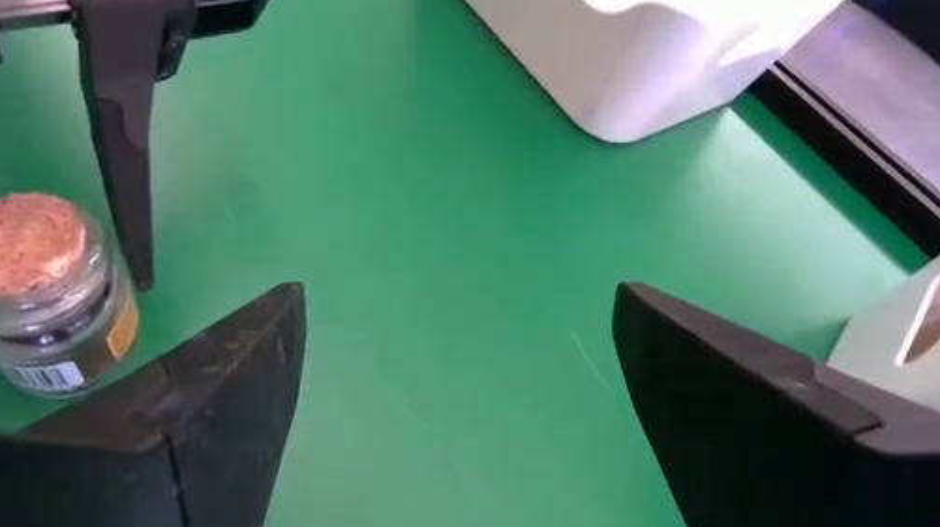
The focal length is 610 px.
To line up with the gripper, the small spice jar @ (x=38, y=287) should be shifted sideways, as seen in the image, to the right.
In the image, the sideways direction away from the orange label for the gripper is right.
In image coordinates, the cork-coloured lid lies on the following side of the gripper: left.
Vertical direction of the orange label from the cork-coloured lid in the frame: down
